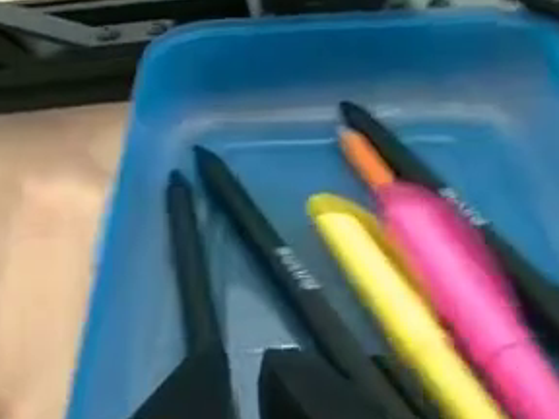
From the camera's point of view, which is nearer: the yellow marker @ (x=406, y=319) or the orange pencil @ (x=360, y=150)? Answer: Pretty sure it's the yellow marker.
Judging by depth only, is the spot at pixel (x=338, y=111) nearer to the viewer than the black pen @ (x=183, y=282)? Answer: No.
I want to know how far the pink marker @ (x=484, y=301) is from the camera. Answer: Close to 16.5 cm.
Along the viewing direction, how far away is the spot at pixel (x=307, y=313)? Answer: Maybe 16.8 cm.
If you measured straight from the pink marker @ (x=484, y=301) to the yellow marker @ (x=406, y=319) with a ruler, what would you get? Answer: 1.9 cm
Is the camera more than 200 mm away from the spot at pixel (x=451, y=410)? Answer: No.
